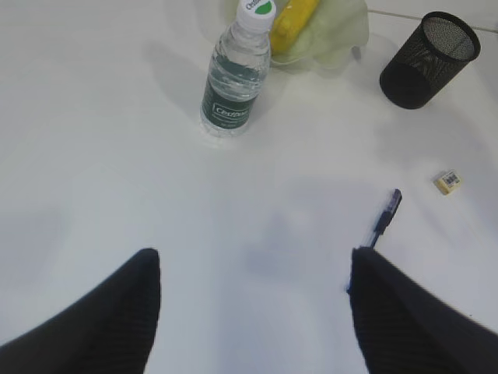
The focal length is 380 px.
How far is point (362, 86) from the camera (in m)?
0.55
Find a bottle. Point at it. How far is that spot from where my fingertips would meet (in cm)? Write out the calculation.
Where the fingertips would meet: pixel (256, 275), depth: about 12.0 cm
Bottle: pixel (239, 65), depth: about 35.9 cm
Forward = object depth - fingertip depth = 35.9 - 12.0 = 23.9 cm
Right of the fingertips: about -1.2 cm
Down from the fingertips: about -13.3 cm
Straight-line distance = sqrt(forward^2 + right^2 + down^2) = sqrt(23.9^2 + (-1.2)^2 + (-13.3)^2) = 27.4 cm
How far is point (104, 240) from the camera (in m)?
0.38
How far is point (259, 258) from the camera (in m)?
0.41
